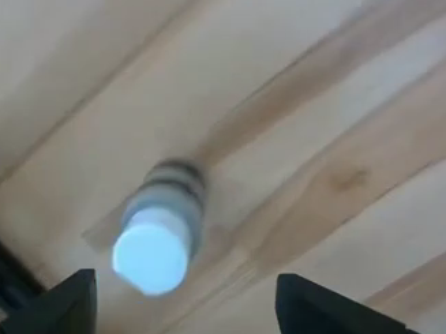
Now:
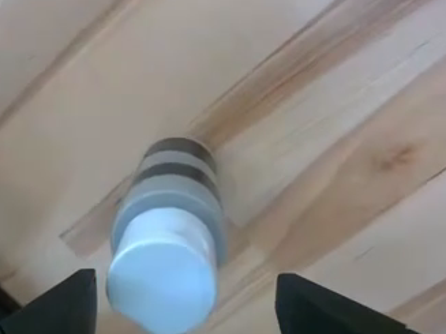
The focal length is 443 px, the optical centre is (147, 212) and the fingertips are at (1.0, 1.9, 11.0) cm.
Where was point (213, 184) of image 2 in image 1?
[198, 197]
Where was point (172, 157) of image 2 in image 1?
[171, 171]
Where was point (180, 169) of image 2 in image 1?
[174, 181]
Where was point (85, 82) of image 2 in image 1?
[109, 111]
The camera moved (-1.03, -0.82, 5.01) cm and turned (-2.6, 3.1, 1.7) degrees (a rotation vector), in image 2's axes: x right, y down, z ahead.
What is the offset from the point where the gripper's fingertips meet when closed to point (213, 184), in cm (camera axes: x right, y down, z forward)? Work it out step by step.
Match in image 1: (198, 197)
Lens distortion: small
Without the rotation = (198, 197) rotated by (2.6, -3.1, -1.7) degrees = (173, 176)
Parallax in x = 173 - 213 = -40 px
Pixels from centre = 173 - 147 = 26 px
Depth = (focal length * move right - pixels from centre * move ahead) / parallax = (443 * (-1.03) - 26 * 5.01) / (-40) = (-456.29 - 130.26) / (-40) = -586.55 / (-40) = 14.7 cm
Right of the camera = (x - centre x) * depth / focal length = (213 - 147) * 14.7 / 443 = 2.2 cm
Down from the camera = (y - centre y) * depth / focal length = (184 - 212) * 14.7 / 443 = -0.9 cm
From the fingertips = (right, down, depth) - fingertips = (2.2, -0.9, 14.7) - (1.0, 1.9, 11.0) = (1.2, -2.8, 3.7) cm
Between the fingers? no
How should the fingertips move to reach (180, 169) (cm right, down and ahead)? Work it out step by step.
Match in image 1: (174, 181)
Lens distortion: small
Without the rotation = (174, 181) rotated by (2.6, -3.1, -1.7) degrees = (149, 160)
Parallax in x = 149 - 180 = -31 px
Pixels from centre = 149 - 147 = 2 px
Depth = (focal length * move right - pixels from centre * move ahead) / parallax = (443 * (-1.03) - 2 * 5.01) / (-31) = (-456.29 - 10.02) / (-31) = -466.31 / (-31) = 15.0 cm
Right of the camera = (x - centre x) * depth / focal length = (180 - 147) * 15.0 / 443 = 1.1 cm
Down from the camera = (y - centre y) * depth / focal length = (169 - 212) * 15.0 / 443 = -1.5 cm
From the fingertips = (right, down, depth) - fingertips = (1.1, -1.5, 15.0) - (1.0, 1.9, 11.0) = (0.1, -3.4, 4.0) cm
Between the fingers? no
